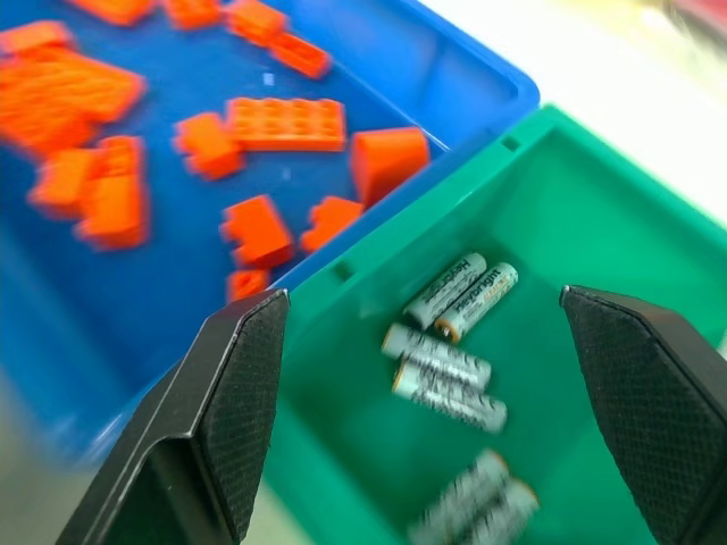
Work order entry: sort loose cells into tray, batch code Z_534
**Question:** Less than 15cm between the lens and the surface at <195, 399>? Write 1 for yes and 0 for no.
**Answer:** 1

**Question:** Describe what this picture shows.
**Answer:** An open black gripper is over a green bin with several batteries in it, next to a blue bin of orange building bricks.

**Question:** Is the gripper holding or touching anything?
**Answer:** No, its jaws are open and nothing is between them.

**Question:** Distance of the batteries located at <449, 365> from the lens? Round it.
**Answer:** 19cm

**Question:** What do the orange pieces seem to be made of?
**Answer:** Plastic

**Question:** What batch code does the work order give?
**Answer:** Z_534

